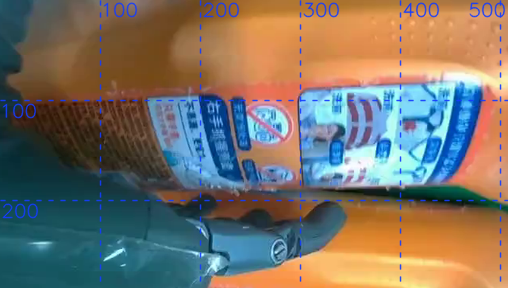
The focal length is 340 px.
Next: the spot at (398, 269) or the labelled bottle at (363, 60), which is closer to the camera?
The nearer to the camera, of the spot at (398, 269) and the labelled bottle at (363, 60), is the labelled bottle at (363, 60).

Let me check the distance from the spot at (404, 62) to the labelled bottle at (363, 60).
The spot at (404, 62) and the labelled bottle at (363, 60) are 0.012 meters apart.

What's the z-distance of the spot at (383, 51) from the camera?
From the look of it, the spot at (383, 51) is 0.100 meters from the camera.

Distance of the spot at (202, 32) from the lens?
The depth of the spot at (202, 32) is 0.104 meters.

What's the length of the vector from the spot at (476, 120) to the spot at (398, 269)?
Straight-line distance, the spot at (476, 120) to the spot at (398, 269): 0.081 meters.

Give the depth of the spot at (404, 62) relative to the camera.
The range from the camera to the spot at (404, 62) is 0.100 meters.

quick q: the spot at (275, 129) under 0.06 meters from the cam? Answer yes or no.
No

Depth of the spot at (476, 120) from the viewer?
In this image, the depth of the spot at (476, 120) is roughly 0.106 meters.

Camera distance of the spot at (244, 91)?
Seen from the camera, the spot at (244, 91) lies at a depth of 0.109 meters.

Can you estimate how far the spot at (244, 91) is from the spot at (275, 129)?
Measured point to point, the spot at (275, 129) and the spot at (244, 91) are 0.017 meters apart.

